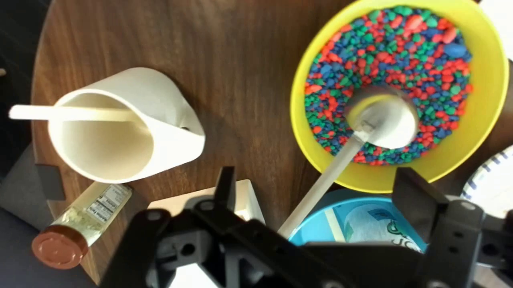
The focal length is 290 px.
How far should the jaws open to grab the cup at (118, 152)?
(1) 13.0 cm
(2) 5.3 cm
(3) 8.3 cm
(3) 8.3 cm

